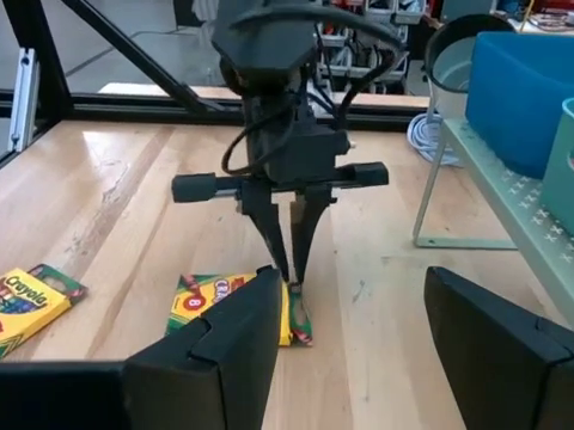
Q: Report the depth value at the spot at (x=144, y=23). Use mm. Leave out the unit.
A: 3904
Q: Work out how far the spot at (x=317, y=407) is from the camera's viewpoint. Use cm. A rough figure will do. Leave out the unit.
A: 26
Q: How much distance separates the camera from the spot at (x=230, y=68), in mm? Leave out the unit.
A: 266
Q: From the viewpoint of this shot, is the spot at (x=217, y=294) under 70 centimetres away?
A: yes
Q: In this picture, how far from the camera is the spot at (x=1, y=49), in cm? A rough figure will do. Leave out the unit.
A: 329
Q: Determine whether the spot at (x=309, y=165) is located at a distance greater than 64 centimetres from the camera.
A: no
